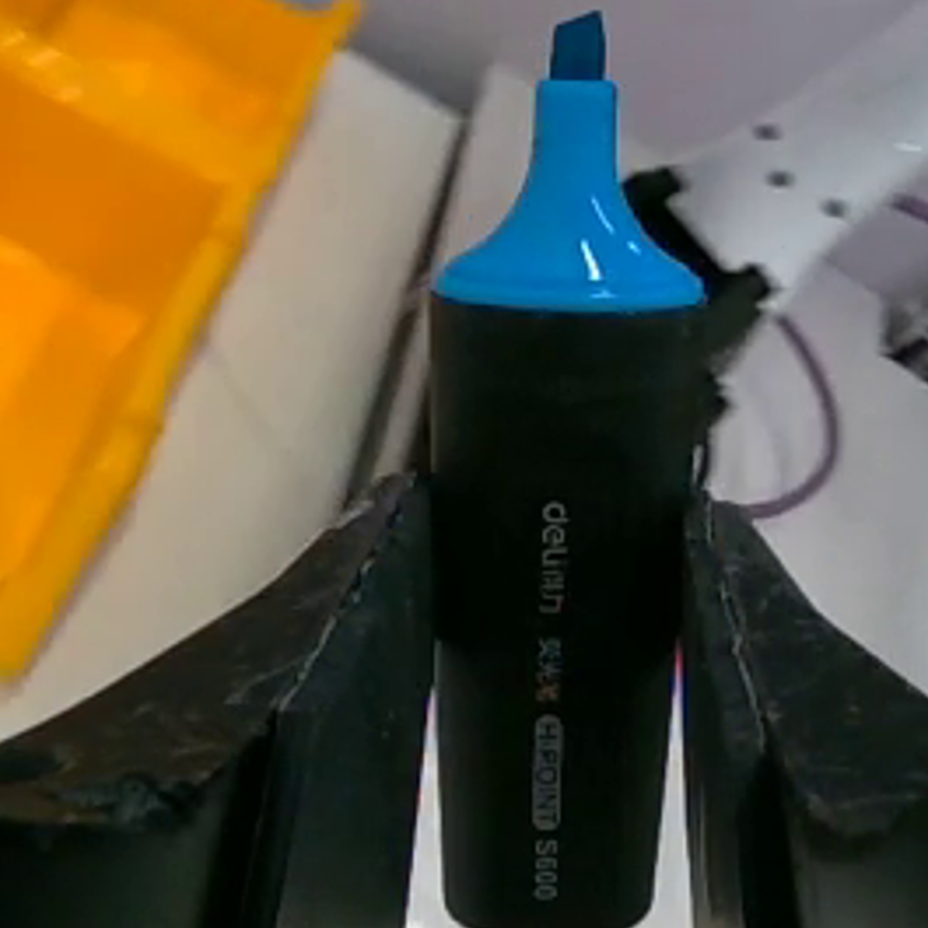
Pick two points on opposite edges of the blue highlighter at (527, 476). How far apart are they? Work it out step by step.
Real size: about 2.6 cm
Edge pixels: (432, 476), (691, 476)
Apparent size = 691 - 432 = 259 px
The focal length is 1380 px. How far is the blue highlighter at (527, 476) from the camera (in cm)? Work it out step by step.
Distance from the camera = focal length * real size / apparent size = 1380 * 2.6 / 259 = 13.9 cm
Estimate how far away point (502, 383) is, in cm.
13.0
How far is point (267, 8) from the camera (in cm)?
60.6
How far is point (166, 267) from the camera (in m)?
0.484
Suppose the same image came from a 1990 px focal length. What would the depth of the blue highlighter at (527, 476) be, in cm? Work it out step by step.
Distance from the camera = focal length * real size / apparent size = 1990 * 2.6 / 259 = 20.0 cm
